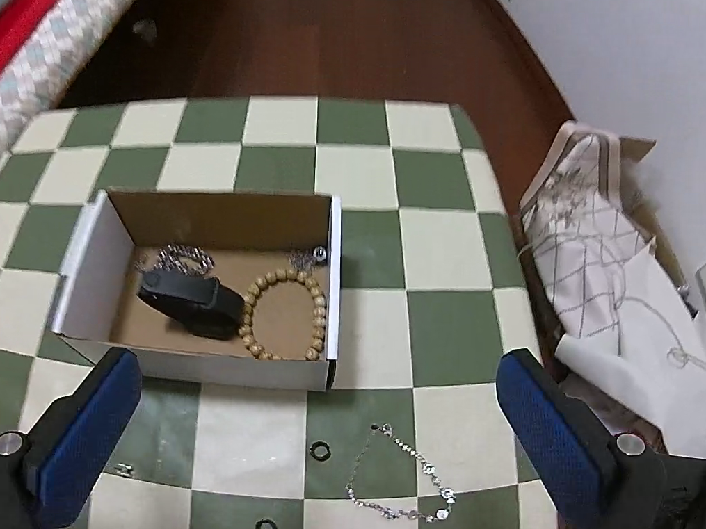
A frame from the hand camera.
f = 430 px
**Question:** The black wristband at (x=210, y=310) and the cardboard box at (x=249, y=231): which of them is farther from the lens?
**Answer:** The cardboard box

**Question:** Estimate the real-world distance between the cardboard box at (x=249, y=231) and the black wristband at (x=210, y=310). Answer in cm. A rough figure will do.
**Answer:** ~8 cm

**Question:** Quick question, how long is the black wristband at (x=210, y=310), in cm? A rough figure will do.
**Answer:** ~8 cm

